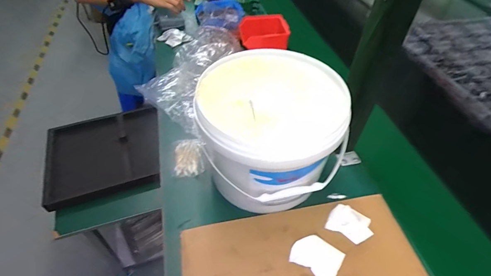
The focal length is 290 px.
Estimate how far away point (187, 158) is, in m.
0.560
